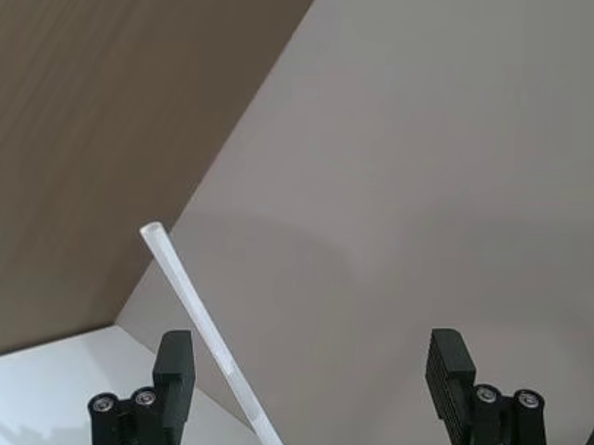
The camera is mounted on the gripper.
Prompt: please estimate depth for the spot at pixel [518, 168]
Answer in cm.
Response: 62.3 centimeters

Prompt: please estimate depth for the spot at pixel [423, 442]
Answer in cm.
Response: 67.8 centimeters

Prompt: please estimate depth for the spot at pixel [168, 327]
Answer in cm.
Response: 79.8 centimeters

Prompt: please estimate depth for the spot at pixel [329, 420]
Answer in cm.
Response: 71.6 centimeters

Prompt: please estimate depth for the spot at pixel [431, 164]
Answer in cm.
Response: 65.4 centimeters

